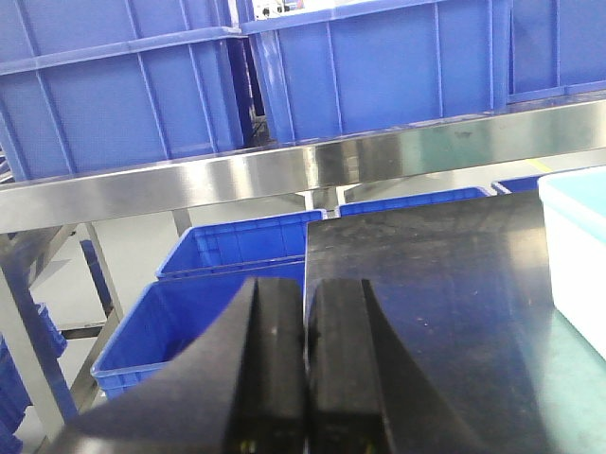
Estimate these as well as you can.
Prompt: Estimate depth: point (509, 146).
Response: Roughly 57.8cm.

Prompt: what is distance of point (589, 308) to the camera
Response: Roughly 31.5cm.

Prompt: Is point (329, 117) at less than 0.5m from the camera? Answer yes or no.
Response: No.

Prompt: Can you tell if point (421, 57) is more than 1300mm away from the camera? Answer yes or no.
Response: No.

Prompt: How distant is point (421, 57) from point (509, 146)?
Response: Roughly 15.9cm.

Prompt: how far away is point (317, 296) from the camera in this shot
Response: Roughly 10.7cm.

